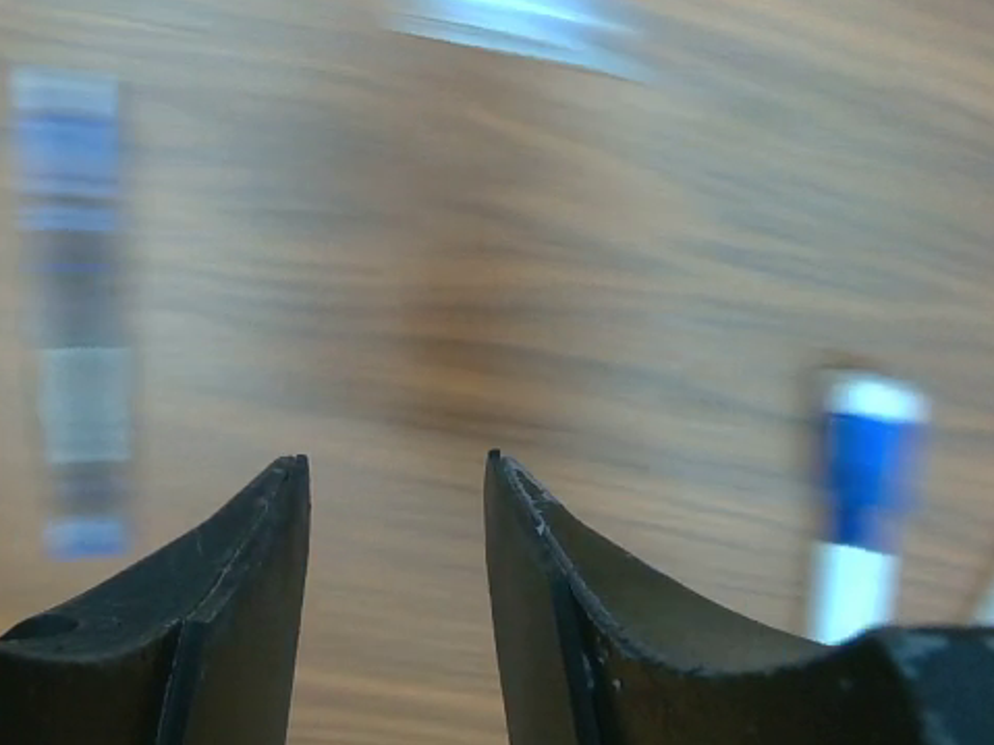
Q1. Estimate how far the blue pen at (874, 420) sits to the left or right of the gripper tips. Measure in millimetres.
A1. right: 112 millimetres

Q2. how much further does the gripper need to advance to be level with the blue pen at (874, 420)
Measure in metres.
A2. 0.032 metres

